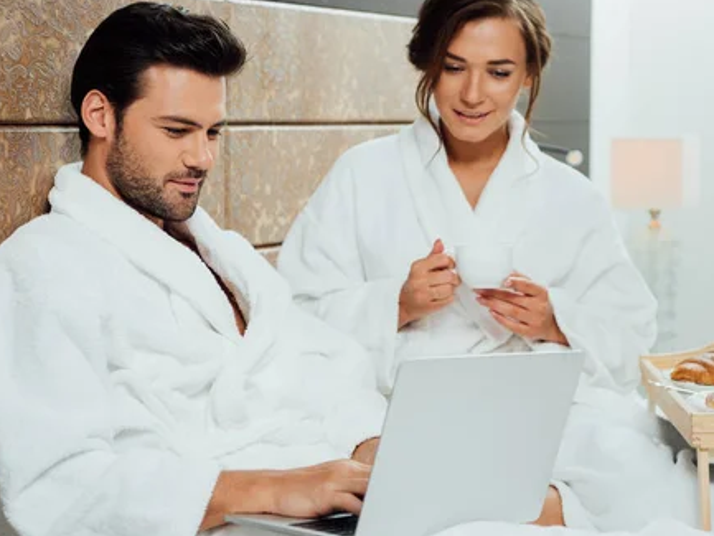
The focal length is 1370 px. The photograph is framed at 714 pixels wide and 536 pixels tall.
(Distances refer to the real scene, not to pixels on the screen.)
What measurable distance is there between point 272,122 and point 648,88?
2719 millimetres

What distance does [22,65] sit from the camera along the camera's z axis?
2.25m

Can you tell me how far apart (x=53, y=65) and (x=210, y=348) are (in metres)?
0.55

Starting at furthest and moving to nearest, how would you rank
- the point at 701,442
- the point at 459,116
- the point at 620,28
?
the point at 620,28, the point at 459,116, the point at 701,442

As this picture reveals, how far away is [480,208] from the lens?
2875 mm

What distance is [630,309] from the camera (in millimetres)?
2879

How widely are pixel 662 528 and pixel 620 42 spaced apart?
3569mm

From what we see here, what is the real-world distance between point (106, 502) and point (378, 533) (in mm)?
374

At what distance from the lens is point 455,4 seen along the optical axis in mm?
2758

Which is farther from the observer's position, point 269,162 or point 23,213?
point 269,162

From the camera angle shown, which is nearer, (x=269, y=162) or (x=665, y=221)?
(x=269, y=162)

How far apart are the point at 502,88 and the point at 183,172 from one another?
2.69ft

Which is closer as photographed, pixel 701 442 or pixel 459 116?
pixel 701 442

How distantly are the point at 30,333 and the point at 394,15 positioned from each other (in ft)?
6.10

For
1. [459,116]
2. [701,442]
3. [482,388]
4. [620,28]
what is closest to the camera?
[482,388]

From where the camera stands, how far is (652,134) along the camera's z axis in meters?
5.37

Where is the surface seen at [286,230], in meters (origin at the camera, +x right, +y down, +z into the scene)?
(-0.16, -0.09, 3.09)

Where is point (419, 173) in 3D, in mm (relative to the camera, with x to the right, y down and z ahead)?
(132, -199, 2901)

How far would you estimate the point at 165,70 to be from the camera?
2170 millimetres

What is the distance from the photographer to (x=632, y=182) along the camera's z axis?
4.79m

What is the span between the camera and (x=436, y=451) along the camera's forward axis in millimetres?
1824

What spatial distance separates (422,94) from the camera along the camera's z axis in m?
2.86

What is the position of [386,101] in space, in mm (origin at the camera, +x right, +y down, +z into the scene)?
(74, -417, 3443)
